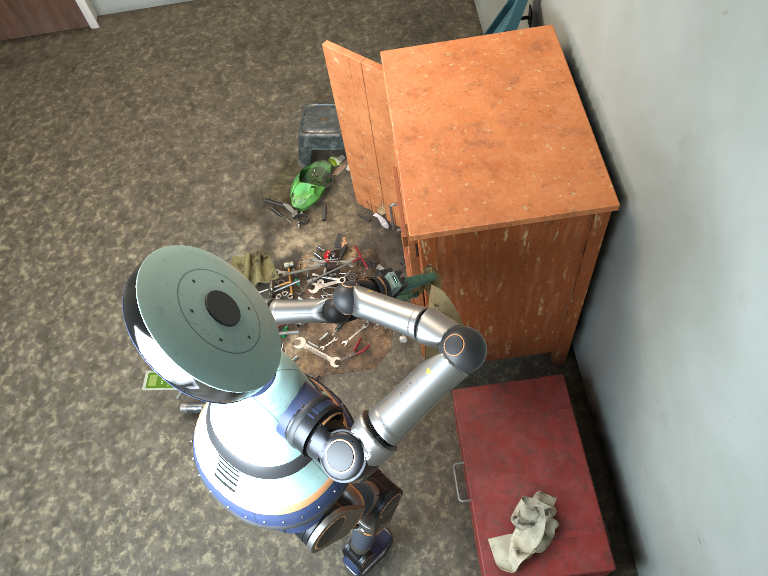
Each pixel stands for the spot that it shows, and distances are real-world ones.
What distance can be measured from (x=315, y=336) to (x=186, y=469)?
716 millimetres

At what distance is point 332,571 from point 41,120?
113.19 inches

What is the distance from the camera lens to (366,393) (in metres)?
2.626

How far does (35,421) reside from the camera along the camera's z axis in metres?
2.710

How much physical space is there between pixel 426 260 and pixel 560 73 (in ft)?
2.315

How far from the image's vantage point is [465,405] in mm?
2251

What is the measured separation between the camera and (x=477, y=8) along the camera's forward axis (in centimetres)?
371.9

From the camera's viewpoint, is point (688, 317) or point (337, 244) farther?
point (337, 244)

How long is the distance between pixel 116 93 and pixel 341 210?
1584 mm

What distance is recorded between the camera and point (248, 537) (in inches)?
93.98

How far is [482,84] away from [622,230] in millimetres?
600

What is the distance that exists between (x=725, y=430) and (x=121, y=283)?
8.280ft

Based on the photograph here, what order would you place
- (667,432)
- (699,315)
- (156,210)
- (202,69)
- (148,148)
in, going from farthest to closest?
1. (202,69)
2. (148,148)
3. (156,210)
4. (667,432)
5. (699,315)

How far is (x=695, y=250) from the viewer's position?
1.420 meters

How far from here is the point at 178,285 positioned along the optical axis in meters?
1.046

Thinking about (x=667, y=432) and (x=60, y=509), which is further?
(x=60, y=509)

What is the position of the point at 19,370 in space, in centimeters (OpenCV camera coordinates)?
(-155.3, 35.2, 284.2)

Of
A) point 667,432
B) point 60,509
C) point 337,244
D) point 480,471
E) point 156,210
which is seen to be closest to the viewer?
point 667,432

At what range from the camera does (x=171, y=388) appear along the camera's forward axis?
107.16 inches

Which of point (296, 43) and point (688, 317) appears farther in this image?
point (296, 43)

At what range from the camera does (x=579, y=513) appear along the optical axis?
6.680 ft

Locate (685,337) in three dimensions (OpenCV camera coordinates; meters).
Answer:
(0.695, 0.114, 1.538)

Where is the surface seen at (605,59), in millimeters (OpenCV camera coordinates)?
(597, -616, 1798)
